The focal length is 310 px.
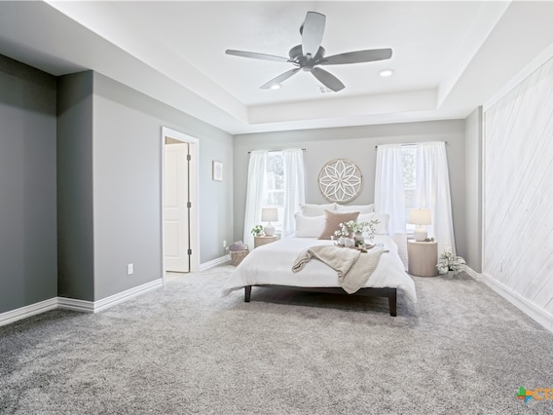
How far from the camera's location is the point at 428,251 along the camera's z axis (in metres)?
4.55

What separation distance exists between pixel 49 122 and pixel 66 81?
47 centimetres

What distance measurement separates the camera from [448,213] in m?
4.89

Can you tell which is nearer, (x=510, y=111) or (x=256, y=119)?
(x=510, y=111)

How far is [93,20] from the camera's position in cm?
253

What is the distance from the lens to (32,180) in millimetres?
3189

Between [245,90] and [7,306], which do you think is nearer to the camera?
[7,306]

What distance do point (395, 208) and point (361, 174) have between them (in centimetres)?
83

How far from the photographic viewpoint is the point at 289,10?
2.65 m

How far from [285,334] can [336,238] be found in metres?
1.85

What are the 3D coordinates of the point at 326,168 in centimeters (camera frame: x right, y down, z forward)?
(92, -72, 561)

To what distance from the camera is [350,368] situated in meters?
2.03

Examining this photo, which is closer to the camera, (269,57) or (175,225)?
(269,57)

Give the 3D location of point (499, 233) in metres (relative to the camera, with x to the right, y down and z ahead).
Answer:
(2.71, 0.31, 3.66)

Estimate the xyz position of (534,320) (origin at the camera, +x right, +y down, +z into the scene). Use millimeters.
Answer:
(2376, 1042, 2761)

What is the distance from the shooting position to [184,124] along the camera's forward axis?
4724 millimetres

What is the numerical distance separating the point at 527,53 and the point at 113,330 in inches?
176

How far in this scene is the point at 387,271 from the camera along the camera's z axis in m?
2.97

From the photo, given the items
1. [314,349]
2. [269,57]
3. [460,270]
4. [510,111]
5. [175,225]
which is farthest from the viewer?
[175,225]

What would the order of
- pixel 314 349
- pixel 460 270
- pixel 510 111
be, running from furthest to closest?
pixel 460 270, pixel 510 111, pixel 314 349

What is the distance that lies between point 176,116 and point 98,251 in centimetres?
222

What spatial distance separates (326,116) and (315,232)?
192cm

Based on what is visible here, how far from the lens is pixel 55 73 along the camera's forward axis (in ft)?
10.8
